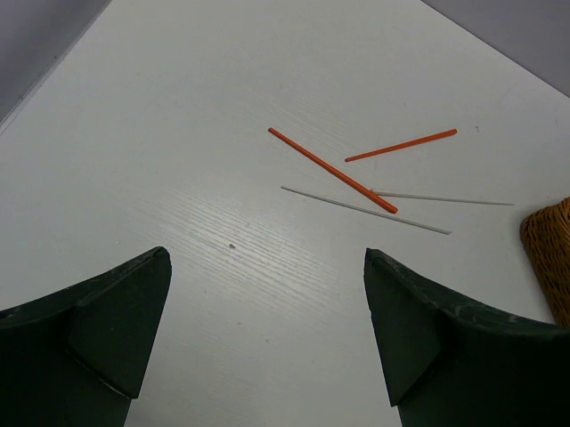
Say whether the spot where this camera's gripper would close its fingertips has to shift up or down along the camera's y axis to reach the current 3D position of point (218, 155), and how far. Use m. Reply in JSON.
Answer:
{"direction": "up", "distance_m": 0.086}

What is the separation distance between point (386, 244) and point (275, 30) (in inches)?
12.28

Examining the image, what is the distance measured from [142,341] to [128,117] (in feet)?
1.046

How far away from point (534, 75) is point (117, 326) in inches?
28.93

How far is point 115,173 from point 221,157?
11.2 centimetres

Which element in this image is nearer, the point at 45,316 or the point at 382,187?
the point at 45,316

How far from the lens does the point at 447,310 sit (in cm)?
7.9

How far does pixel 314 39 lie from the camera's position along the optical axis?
1.547ft

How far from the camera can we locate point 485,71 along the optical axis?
1.809 feet

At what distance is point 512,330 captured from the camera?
0.061 m

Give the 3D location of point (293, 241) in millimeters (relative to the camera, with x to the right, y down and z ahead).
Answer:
(17, 28, 394)

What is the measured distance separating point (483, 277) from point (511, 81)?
33.9 centimetres

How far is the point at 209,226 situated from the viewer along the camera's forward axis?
372mm

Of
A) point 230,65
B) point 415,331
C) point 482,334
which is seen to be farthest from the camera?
point 230,65

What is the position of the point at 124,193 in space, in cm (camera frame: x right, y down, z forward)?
(-15.8, -2.4, 35.7)

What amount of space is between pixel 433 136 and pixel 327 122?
15.9 centimetres

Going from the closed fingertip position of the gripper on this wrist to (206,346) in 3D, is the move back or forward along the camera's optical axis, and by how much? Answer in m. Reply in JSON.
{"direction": "forward", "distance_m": 0.194}

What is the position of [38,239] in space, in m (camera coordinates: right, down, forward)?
(-0.226, 0.021, 0.326)

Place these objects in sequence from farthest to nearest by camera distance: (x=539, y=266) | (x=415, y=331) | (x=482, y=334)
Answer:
(x=539, y=266) → (x=415, y=331) → (x=482, y=334)

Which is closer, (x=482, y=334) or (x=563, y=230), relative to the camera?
(x=482, y=334)

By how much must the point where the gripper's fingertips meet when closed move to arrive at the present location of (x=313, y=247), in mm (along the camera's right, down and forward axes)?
(46, 18, 249)

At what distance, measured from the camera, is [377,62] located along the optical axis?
1.615 ft

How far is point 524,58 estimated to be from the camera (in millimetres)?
574

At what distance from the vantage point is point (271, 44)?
1.478 feet

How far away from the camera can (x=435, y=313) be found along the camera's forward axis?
80 millimetres

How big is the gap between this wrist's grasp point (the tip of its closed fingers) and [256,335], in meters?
0.234

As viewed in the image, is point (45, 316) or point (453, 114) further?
point (453, 114)
